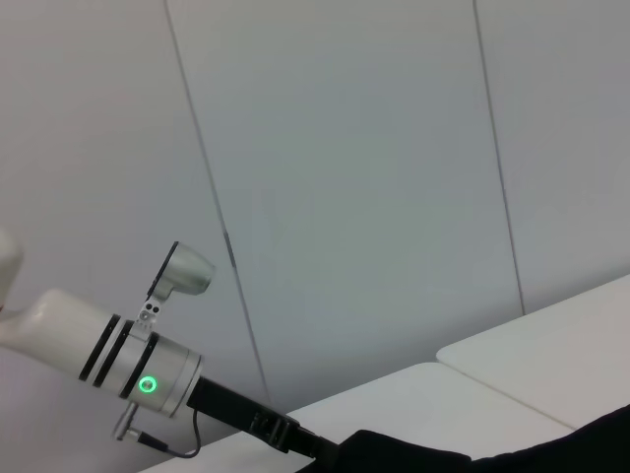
As seen in the photo, which lies farther from the camera: the spot at <261, 35> or the spot at <526, 124>?
=> spot at <526, 124>
I need to know which is nearer the camera, the spot at <539, 146> or the spot at <161, 296>.
=> spot at <161, 296>
Can you estimate how far the spot at <539, 146> is from the spot at <526, 124>? Use m. Leave out the unit.
=> 0.040
Answer this for the image: the spot at <181, 44> closer to the camera than the spot at <327, 449>?
=> nope
What is the direct line distance between the spot at <181, 44> and the spot at <327, 449>? Use m. Leave out the unit.
=> 0.483
Estimate the camera's range to the spot at <235, 184>. Use m. Leave out the unit.
=> 0.752
